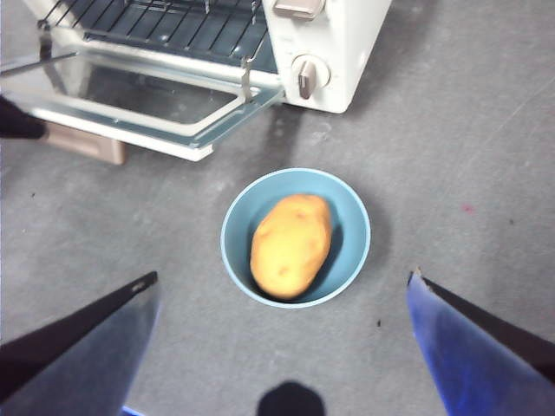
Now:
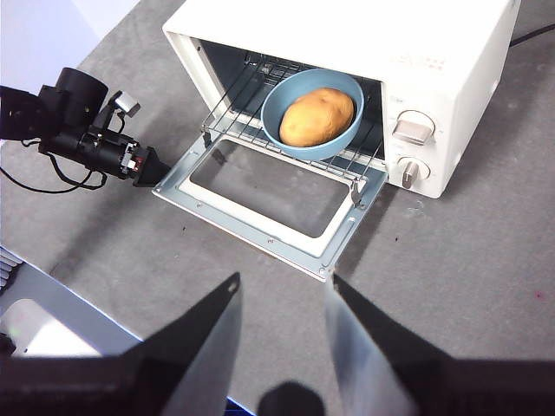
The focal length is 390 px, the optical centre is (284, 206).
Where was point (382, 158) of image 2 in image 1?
[275, 69]
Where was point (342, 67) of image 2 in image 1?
out of view
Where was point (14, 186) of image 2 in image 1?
out of view
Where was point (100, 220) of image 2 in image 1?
out of view
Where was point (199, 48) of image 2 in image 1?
out of view
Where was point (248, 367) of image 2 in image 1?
hidden
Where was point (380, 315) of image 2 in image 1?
on the gripper
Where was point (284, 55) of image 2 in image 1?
out of view
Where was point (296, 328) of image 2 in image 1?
[188, 294]
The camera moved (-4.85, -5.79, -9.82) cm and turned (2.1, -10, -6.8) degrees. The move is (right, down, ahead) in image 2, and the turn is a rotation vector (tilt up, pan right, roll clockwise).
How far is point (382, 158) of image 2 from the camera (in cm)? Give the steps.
Same point in image 1: (275, 69)
Lens distortion: small
Without the rotation = (275, 69) rotated by (-2.1, 10, 6.8) degrees = (359, 87)
Shift in y = 87 − 158 = -71 px
Pixels from centre = 87 − 206 = -119 px
Depth = (focal length × move down − pixels from centre × move ahead) / shift = (390 × (-5.79) − (-119) × (-9.82)) / (-71) = (-2258.1 − 1168.58) / (-71) = -3426.68 / (-71) = 48.3 cm
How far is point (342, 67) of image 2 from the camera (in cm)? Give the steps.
Same point in image 1: out of view, so can't triangulate
Estimated depth ≈ 37.1 cm
